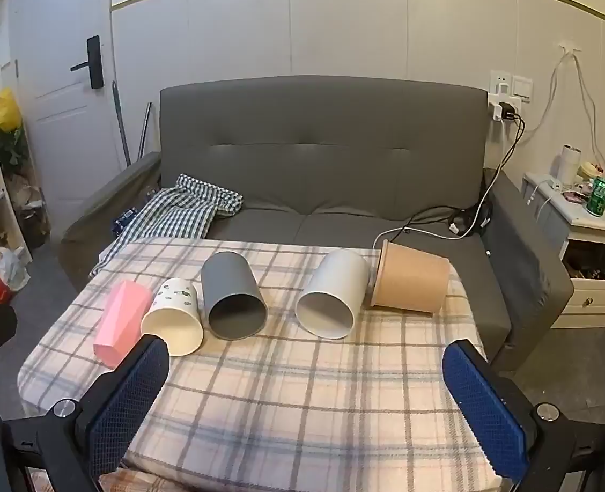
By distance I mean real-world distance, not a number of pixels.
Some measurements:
The distance of point column 137, row 314 from point column 138, row 138 is about one thousand two hundred eight millimetres.
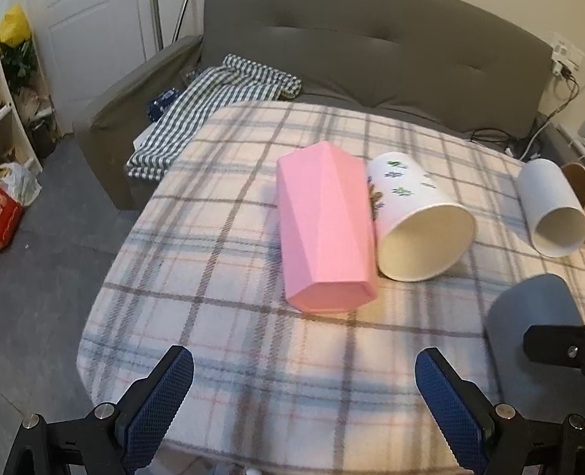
The distance of point column 82, row 271 from point column 138, row 277 is about eight hundred forty-two millimetres.
